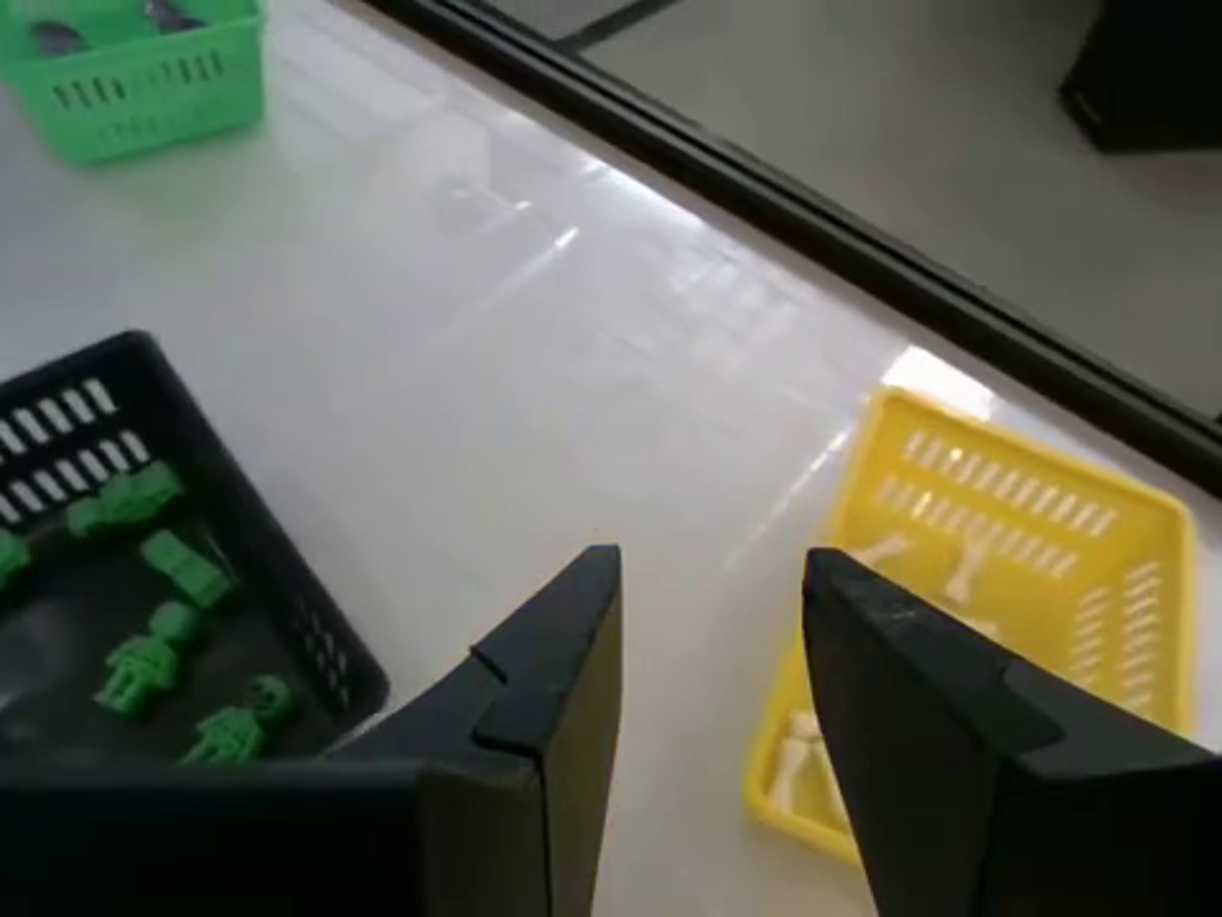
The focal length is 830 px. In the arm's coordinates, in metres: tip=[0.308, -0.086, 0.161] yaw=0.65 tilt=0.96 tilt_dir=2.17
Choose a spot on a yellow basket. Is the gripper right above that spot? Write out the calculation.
Yellow basket: pixel (1047, 548)
Where the gripper would land: (643, 829)
Gap right in the image ≈ 0.146 m
Gap up in the image ≈ 0.095 m
Image right, in the arm's axes = (cos(yaw), sin(yaw)) = (cos(0.65), sin(0.65)) = (0.796, 0.605)
Image up, in the arm's axes = (-sin(yaw), cos(yaw)) = (-0.605, 0.796)
Move = gap right · image right + gap up · image up = 0.146 · (0.796, 0.605) + 0.095 · (-0.605, 0.796) = (0.059, 0.164) m
Target = tip + move = (0.308, -0.086) + (0.059, 0.164) = (0.367, 0.078) m
Distance to move = √(0.059² + 0.164²) = 0.174 m
Lined up (within 0.02 m)? 0.174 ≥ 0.02, so no
